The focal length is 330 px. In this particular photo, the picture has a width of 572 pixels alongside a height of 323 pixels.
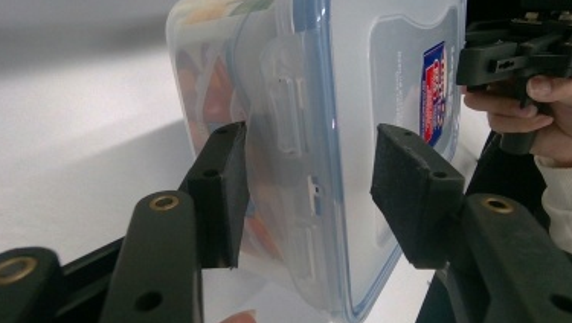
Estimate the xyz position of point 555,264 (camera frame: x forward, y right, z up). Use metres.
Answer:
(0.054, 0.045, -0.017)

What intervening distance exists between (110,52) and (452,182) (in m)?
0.167

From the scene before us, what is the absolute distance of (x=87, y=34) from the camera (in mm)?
163

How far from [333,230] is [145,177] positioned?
0.090 metres

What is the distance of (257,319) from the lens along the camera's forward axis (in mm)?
150

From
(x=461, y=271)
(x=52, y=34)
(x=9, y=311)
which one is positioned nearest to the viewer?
(x=9, y=311)

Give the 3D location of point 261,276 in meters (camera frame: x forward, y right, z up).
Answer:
(0.158, -0.012, -0.055)

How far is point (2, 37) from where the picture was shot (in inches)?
5.47

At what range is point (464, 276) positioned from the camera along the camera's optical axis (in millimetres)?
72

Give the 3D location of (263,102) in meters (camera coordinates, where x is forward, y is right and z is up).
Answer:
(0.106, -0.007, 0.019)

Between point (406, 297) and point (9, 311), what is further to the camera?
point (406, 297)

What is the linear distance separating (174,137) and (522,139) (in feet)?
0.948

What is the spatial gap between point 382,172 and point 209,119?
7.2cm

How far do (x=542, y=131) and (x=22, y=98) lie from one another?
36.6cm

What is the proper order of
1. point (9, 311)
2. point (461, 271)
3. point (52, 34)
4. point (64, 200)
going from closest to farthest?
point (9, 311) < point (461, 271) < point (64, 200) < point (52, 34)

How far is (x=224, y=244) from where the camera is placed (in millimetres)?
83

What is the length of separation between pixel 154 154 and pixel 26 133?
4.8 centimetres

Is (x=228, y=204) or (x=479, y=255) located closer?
(x=479, y=255)

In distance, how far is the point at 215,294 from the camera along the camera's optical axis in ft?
0.472

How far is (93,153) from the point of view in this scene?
0.459 ft

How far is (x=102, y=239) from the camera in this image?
0.128 meters

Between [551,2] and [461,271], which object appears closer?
[461,271]

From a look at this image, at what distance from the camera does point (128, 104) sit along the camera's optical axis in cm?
16.0
